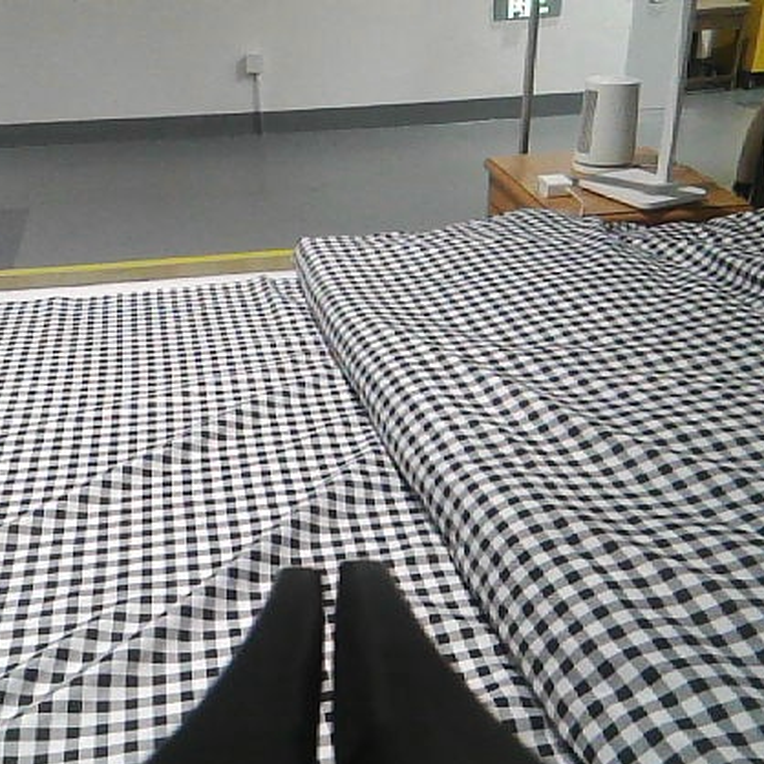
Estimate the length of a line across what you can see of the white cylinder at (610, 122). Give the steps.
Physical size ≈ 11.4 cm
Endpoints: (582, 119), (637, 125)
Size in pixels = √((637 − 582)² + (125 − 119)²) = 55 px
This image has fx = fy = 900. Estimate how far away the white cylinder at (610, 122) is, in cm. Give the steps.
Depth = focal length × physical size / size in pixels = 900 × 11.4 / 55 = 186.5 cm
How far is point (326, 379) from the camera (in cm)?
114.2
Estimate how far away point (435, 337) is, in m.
1.086
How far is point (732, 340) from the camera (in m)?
1.012
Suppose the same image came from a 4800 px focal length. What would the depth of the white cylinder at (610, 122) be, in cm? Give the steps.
Depth = focal length × physical size / size in pixels = 4800 × 11.4 / 55 = 994.9 cm
